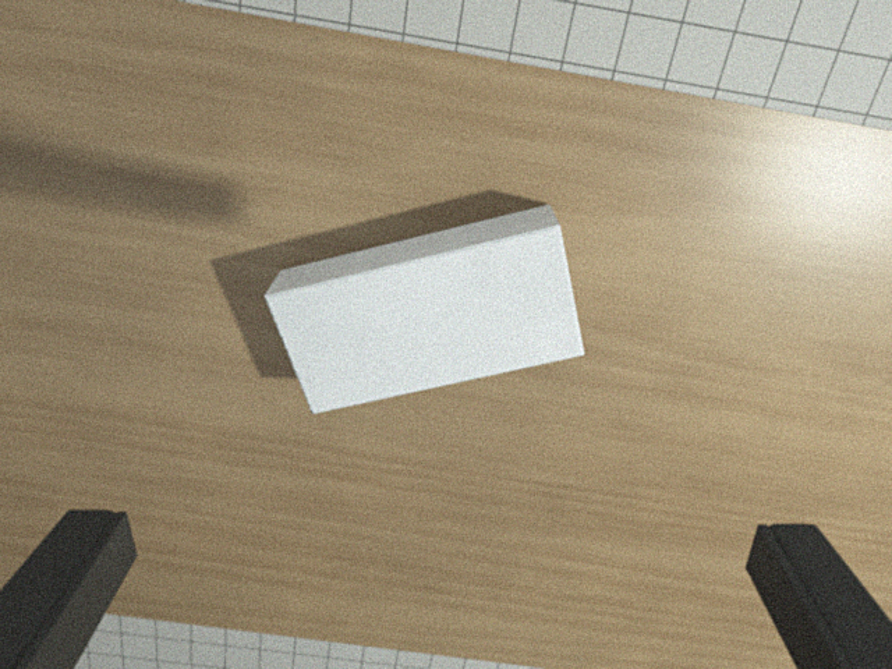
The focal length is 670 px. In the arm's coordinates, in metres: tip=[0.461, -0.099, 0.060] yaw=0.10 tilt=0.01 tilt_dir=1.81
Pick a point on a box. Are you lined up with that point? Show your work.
Box: pixel (428, 311)
Spot straight below the gripper: (447, 297)
Gap right in the picture ≈ -0.007 m
Gap up in the picture ≈ -0.005 m
Picture right, in the arm's axes = (cos(yaw), sin(yaw)) = (cos(0.10), sin(0.10)) = (0.995, 0.100)
Picture up, in the arm's axes = (-sin(yaw), cos(yaw)) = (-0.100, 0.995)
Move = gap right · picture right + gap up · picture up = -0.007 · (0.995, 0.100) + (-0.005) · (-0.100, 0.995) = (-0.006, -0.006) m
New position = tip + move = (0.461, -0.099) + (-0.006, -0.006) = (0.455, -0.105) m
Distance to move = √((-0.006)² + (-0.006)²) = 0.008 m
Lined up (within 0.02 m)? 0.008 < 0.02, so yes
